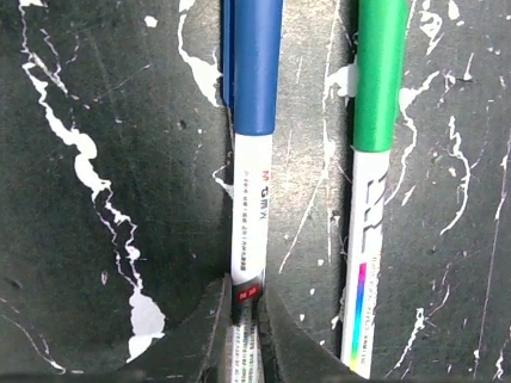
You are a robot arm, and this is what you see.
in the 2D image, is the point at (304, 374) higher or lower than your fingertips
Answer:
lower
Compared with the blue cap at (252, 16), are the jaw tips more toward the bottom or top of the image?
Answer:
bottom
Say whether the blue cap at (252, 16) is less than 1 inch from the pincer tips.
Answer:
no
